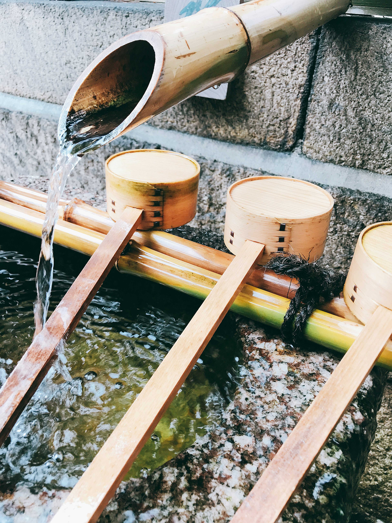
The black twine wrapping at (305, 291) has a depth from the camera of 48.7 cm.
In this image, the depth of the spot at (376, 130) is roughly 60.5 cm.
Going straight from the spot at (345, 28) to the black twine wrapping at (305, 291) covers 30.0 cm.
